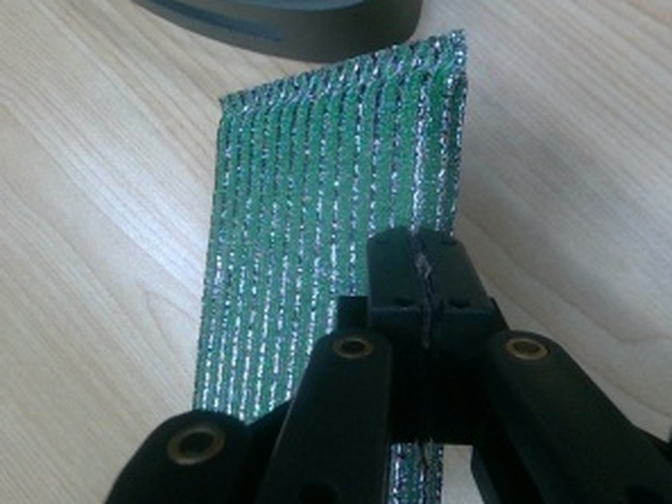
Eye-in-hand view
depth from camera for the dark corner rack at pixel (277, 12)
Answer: About 6.4 in from the camera.
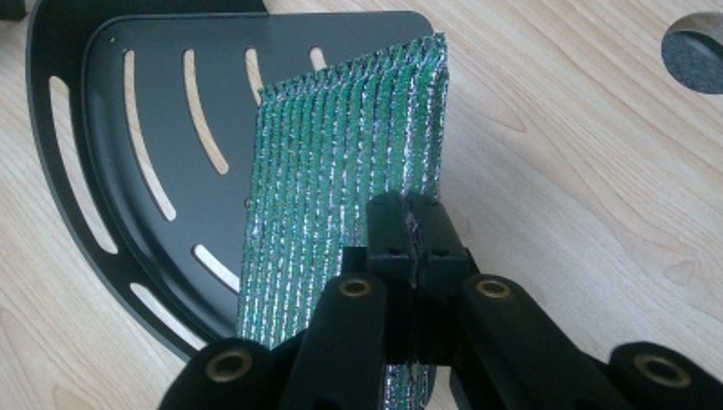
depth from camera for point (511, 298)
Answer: About 2.7 in from the camera.
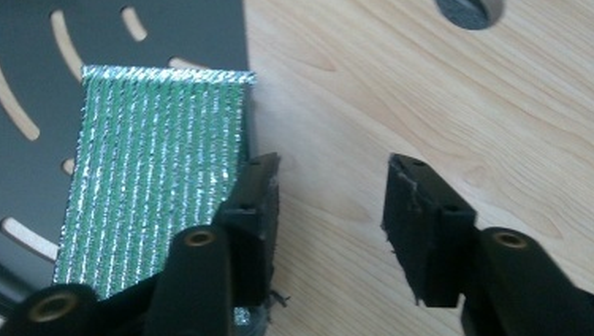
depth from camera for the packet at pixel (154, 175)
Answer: About 6.5 in from the camera.
